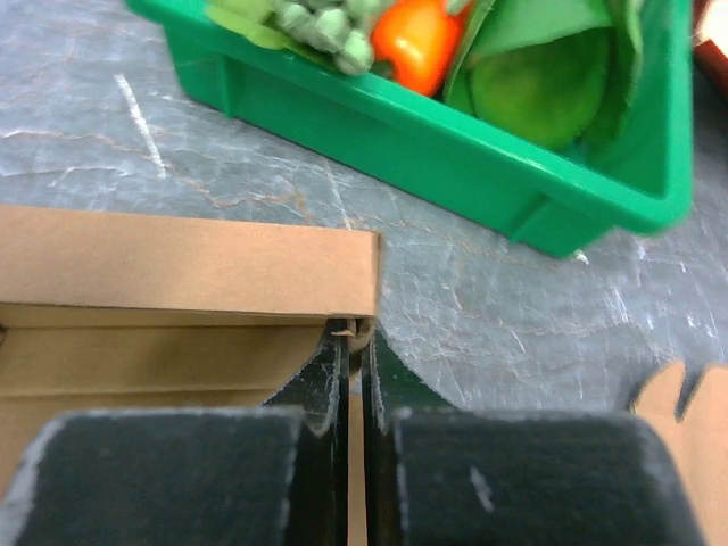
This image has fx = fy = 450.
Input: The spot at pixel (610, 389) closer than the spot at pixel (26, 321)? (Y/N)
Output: N
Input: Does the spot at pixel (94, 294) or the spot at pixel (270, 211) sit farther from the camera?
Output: spot at pixel (270, 211)
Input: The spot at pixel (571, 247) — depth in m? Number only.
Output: 0.213
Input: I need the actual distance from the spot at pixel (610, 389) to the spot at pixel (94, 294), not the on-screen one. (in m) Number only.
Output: 0.205
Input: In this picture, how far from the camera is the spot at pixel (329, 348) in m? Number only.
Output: 0.114
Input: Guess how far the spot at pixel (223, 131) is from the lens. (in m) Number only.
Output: 0.222
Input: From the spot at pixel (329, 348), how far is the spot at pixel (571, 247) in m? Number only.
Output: 0.150
